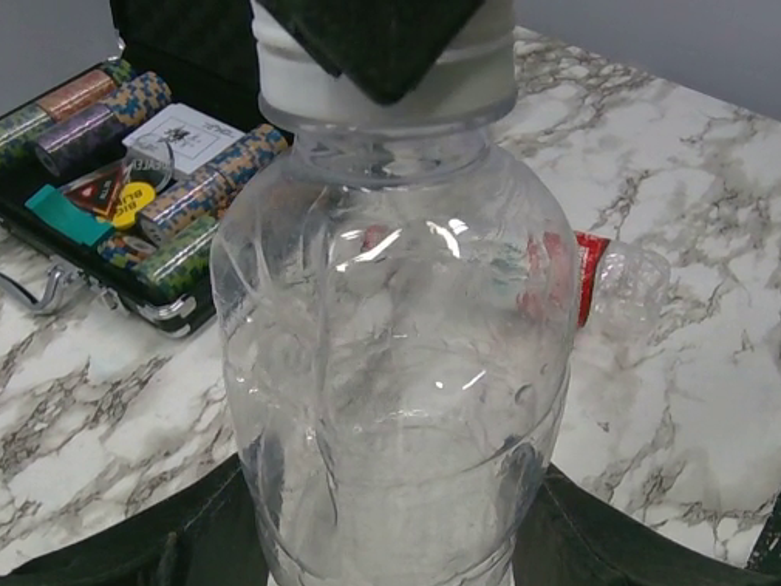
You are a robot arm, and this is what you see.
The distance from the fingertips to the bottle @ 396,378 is 8 centimeters.
